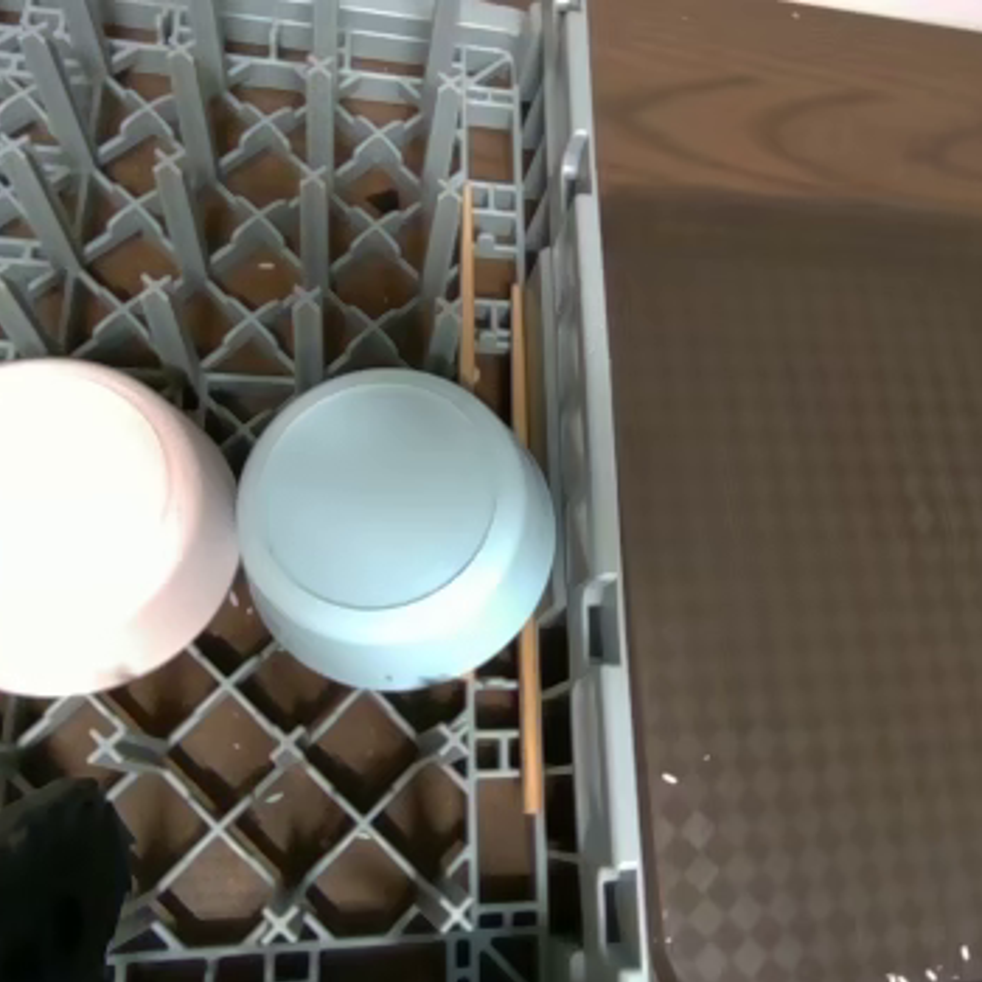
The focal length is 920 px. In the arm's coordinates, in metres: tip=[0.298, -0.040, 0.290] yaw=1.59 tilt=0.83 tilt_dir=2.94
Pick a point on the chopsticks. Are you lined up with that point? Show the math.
Chopsticks: pixel (531, 725)
Going straight down, the gripper lands at: (373, 831)
Offset right in the picture ≈ 0.061 m
Offset up in the picture ≈ 0.042 m
Picture right, in the arm's axes = (cos(yaw), sin(yaw)) = (cos(1.59), sin(1.59)) = (-0.019, 1.000)
Picture up, in the arm's axes = (-sin(yaw), cos(yaw)) = (-1.000, -0.019)
Move = offset right * picture right + offset up * picture up = 0.061 * (-0.019, 1.000) + 0.042 * (-1.000, -0.019) = (-0.043, 0.060) m
New position = tip + move = (0.298, -0.040) + (-0.043, 0.060) = (0.255, 0.020) m
Distance to move = sqrt((-0.043)^2 + 0.060^2) = 0.074 m
Lined up (within 0.02 m)? 0.074 >= 0.02, so no
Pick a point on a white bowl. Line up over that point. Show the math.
White bowl: pixel (51, 520)
Going straight down, the gripper lands at: (373, 831)
Offset right in the picture ≈ -0.111 m
Offset up in the picture ≈ 0.092 m
Picture right, in the arm's axes = (cos(yaw), sin(yaw)) = (cos(1.59), sin(1.59)) = (-0.019, 1.000)
Picture up, in the arm's axes = (-sin(yaw), cos(yaw)) = (-1.000, -0.019)
Move = offset right * picture right + offset up * picture up = -0.111 * (-0.019, 1.000) + 0.092 * (-1.000, -0.019) = (-0.090, -0.113) m
New position = tip + move = (0.298, -0.040) + (-0.090, -0.113) = (0.208, -0.153) m
Distance to move = sqrt((-0.090)^2 + (-0.113)^2) = 0.144 m
Lined up before the move (within 0.02 m)? 0.144 >= 0.02, so no
